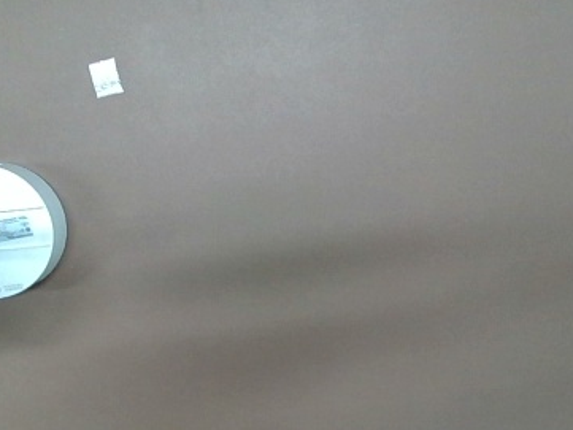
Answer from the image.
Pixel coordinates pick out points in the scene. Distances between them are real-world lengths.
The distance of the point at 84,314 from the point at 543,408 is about 45 cm.
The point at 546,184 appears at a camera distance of 56 cm.
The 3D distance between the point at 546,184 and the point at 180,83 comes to 34 cm.
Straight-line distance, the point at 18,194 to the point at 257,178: 21 cm.
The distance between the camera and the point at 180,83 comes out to 54 cm.
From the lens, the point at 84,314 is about 56 cm away.
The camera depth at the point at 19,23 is 53 cm.
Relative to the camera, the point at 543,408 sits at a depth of 59 cm.
